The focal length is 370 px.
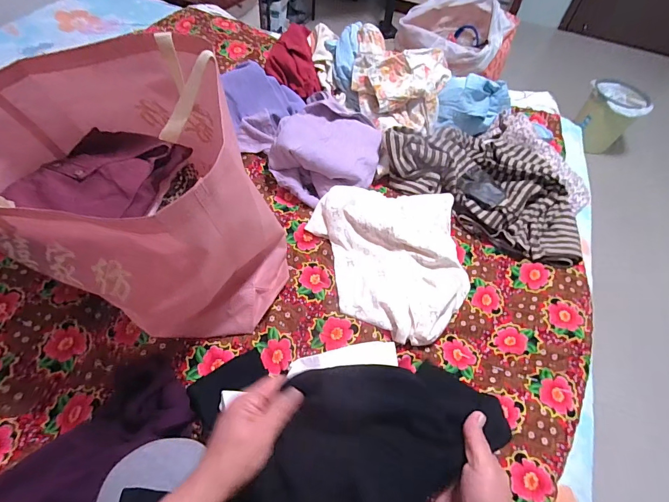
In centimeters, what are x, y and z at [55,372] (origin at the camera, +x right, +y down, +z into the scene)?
(-42.7, 18.6, 56.4)

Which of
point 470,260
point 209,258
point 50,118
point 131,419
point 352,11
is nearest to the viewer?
point 209,258

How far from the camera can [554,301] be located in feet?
2.278

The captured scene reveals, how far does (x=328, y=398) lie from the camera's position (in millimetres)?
364

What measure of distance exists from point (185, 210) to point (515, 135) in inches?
30.80

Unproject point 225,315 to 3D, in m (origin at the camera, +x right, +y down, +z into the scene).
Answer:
(-0.181, 0.107, 0.608)

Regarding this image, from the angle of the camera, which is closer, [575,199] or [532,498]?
[532,498]

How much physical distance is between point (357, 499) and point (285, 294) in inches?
14.81

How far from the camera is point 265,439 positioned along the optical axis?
1.105 feet

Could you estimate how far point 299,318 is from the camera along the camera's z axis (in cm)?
64.4

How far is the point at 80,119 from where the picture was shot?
615 millimetres

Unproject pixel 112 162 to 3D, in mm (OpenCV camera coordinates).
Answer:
(-374, -149, 620)

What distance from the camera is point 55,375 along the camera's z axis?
0.562 metres

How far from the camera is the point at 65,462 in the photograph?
47.8 centimetres

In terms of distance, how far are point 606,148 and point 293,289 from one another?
1738mm

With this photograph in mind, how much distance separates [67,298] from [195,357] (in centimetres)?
24.7

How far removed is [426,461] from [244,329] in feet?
1.171

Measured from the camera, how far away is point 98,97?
0.593 meters

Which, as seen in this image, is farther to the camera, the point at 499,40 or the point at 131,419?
the point at 499,40

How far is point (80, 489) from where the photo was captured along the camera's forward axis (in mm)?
462

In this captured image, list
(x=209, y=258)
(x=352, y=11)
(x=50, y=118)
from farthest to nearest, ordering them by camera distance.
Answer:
1. (x=352, y=11)
2. (x=50, y=118)
3. (x=209, y=258)

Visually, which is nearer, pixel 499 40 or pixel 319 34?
pixel 319 34

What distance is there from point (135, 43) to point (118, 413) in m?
0.530
